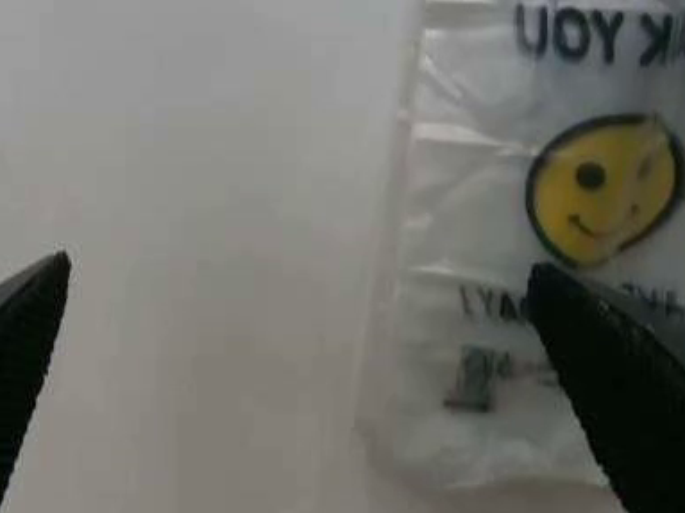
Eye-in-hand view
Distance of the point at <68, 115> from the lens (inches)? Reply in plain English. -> Along the camera's viewing axis, the point at <68, 115> is 15.8 inches out.
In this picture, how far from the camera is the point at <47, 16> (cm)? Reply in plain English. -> The depth of the point at <47, 16> is 38.5 centimeters.
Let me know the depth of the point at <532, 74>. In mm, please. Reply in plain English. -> Seen from the camera, the point at <532, 74> lies at a depth of 430 millimeters.
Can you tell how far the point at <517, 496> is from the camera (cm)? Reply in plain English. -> The point at <517, 496> has a depth from the camera of 53.2 centimeters.
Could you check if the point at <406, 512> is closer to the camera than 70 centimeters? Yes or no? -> yes
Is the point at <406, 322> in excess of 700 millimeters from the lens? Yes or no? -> no
